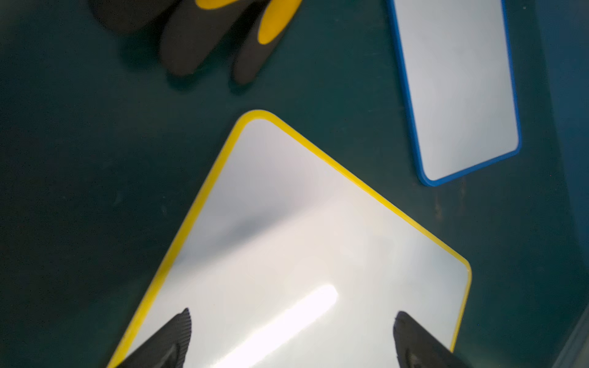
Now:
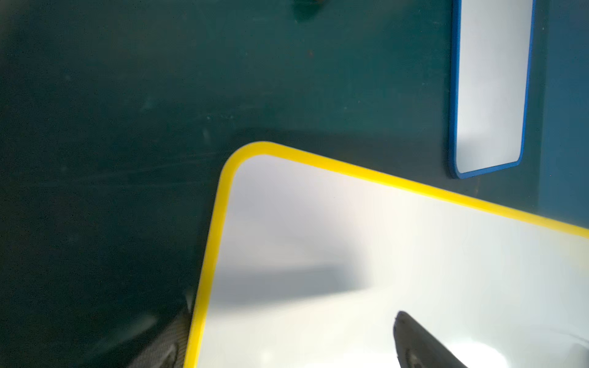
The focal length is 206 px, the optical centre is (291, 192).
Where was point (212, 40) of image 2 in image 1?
[159, 140]
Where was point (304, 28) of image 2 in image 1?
[235, 106]
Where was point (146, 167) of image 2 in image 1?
[122, 242]
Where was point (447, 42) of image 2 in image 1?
[390, 64]
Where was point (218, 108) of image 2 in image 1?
[171, 187]
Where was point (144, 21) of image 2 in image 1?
[109, 144]
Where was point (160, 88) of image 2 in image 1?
[125, 185]
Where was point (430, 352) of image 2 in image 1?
on the gripper
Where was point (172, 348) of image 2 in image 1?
on the gripper
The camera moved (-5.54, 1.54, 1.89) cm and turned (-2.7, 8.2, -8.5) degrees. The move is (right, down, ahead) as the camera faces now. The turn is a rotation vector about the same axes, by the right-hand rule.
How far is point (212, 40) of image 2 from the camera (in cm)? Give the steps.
In image 1: (159, 140)
Lens distortion: small, but non-square pixels can throw off triangulation
Depth by eye ≈ 9.1 cm
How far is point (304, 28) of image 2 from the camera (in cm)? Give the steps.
In image 1: (235, 106)
Lens distortion: small, but non-square pixels can throw off triangulation
Depth by eye ≈ 11.0 cm
